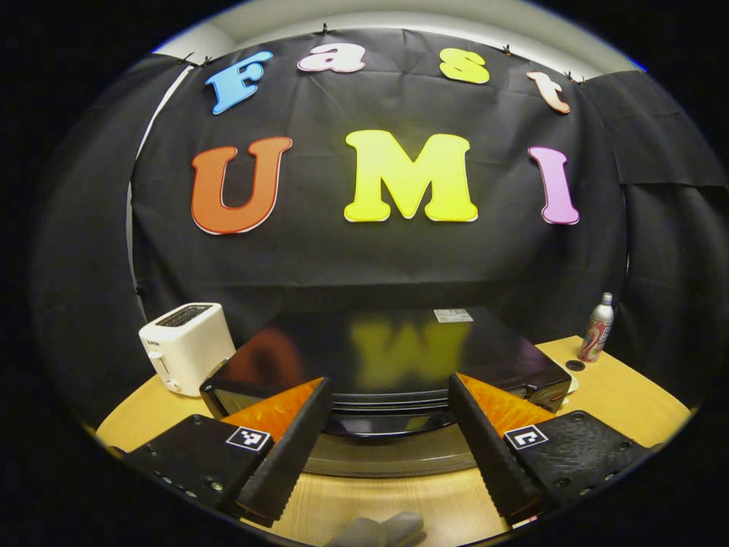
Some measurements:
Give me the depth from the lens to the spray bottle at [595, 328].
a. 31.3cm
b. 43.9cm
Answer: a.
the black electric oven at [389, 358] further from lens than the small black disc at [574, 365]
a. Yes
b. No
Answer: b.
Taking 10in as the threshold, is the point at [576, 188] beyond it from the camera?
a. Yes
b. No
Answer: a.
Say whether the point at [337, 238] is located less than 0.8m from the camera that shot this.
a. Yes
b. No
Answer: a.
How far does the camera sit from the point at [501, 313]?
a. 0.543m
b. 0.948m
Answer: a.
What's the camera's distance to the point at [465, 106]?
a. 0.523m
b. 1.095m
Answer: a.
